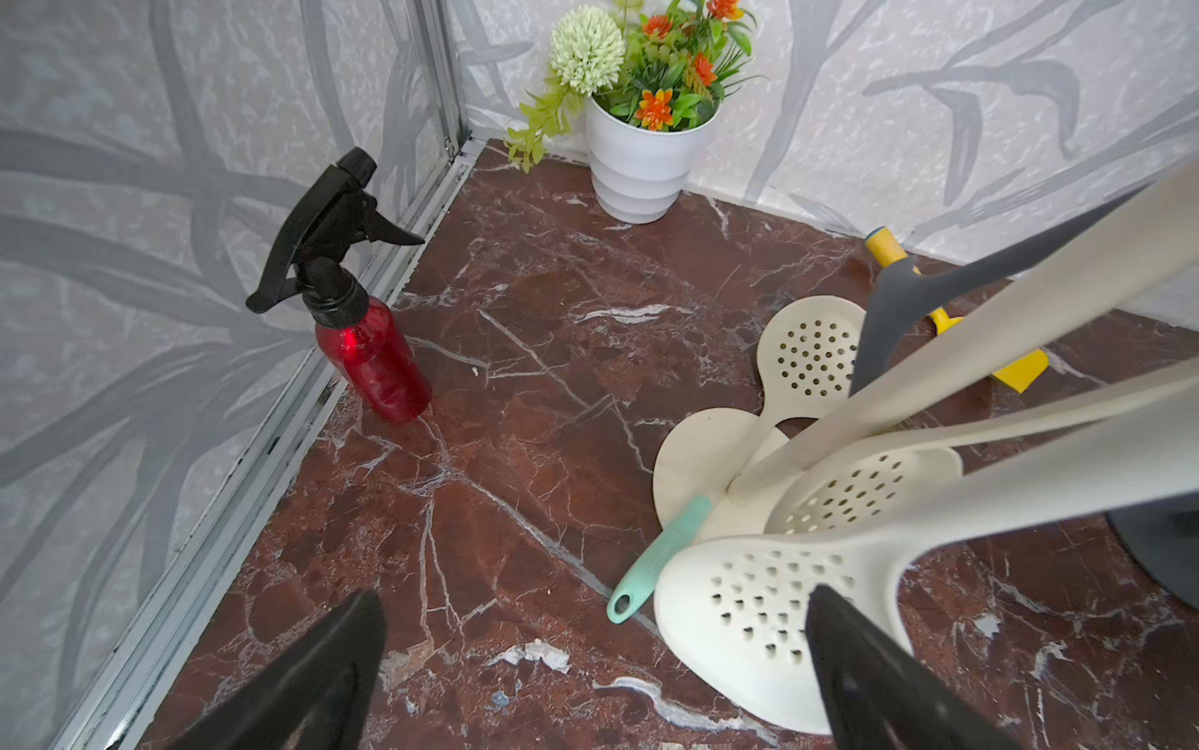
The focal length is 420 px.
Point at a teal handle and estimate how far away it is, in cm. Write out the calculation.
Pixel: (639, 582)
Endpoints: (610, 620), (706, 495)
Apparent size = sqrt((706 - 610)^2 + (620 - 495)^2) = 158 px
Actual size ≈ 11.1 cm
Distance = focal length * actual size / apparent size = 420 * 11.1 / 158 = 29.5 cm
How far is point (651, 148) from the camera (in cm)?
37.6
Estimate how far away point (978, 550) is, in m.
0.348
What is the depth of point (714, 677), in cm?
22.1
